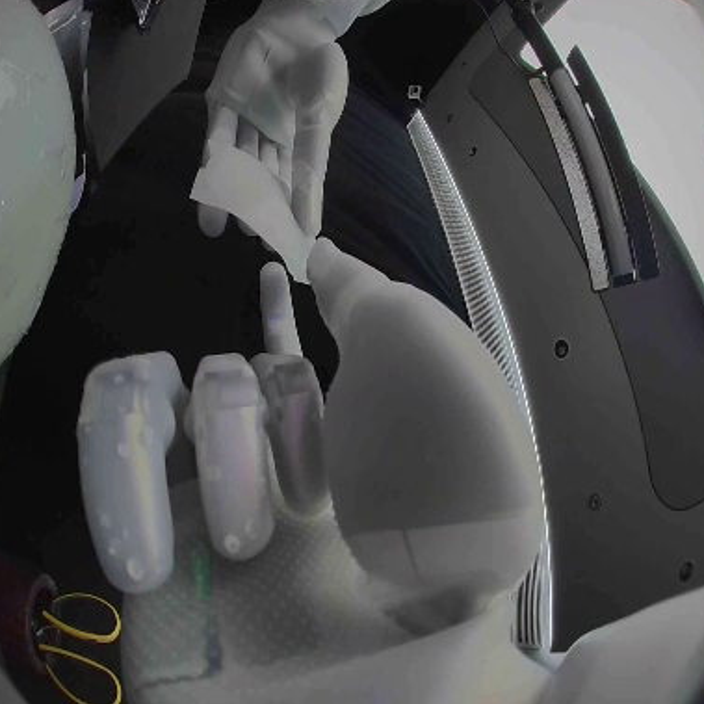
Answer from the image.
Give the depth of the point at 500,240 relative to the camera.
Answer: 1.37 m
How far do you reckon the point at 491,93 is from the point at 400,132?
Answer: 1.00 m
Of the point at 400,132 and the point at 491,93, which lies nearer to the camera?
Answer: the point at 491,93
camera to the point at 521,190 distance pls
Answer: 1.25 m
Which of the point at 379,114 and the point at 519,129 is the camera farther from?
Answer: the point at 379,114
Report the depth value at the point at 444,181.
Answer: 1.82 m
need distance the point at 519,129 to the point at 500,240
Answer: 0.70 m
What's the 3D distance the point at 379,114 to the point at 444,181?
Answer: 0.93 m
